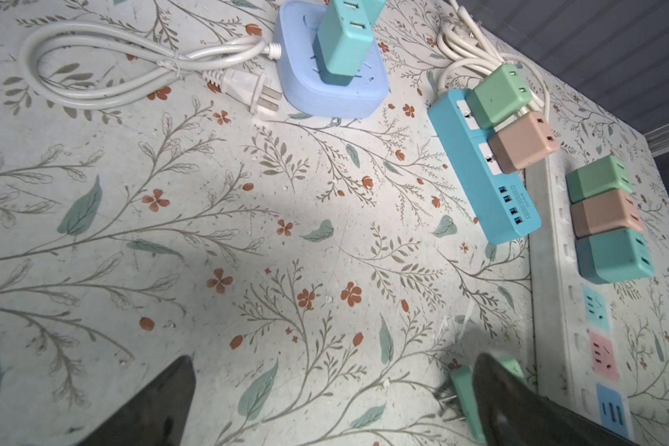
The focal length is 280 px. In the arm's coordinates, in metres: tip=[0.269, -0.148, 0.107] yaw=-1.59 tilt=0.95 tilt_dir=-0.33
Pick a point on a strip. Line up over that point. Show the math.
Strip: at (551, 290)
Where the gripper would land: (268, 360)
Offset right in the image ~ 0.267 m
Offset up in the image ~ 0.052 m
Image right, in the arm's axes = (cos(yaw), sin(yaw)) = (cos(-1.59), sin(-1.59)) = (-0.019, -1.000)
Image up, in the arm's axes = (-sin(yaw), cos(yaw)) = (1.000, -0.019)
Move = offset right * image right + offset up * image up = 0.267 * (-0.019, -1.000) + 0.052 * (1.000, -0.019) = (0.047, -0.268) m
Goal = tip + move = (0.269, -0.148) + (0.047, -0.268) = (0.316, -0.416) m
Length of the move = sqrt(0.047**2 + (-0.268)**2) = 0.272 m
Already lined up (within 0.02 m)? 0.272 >= 0.02, so no
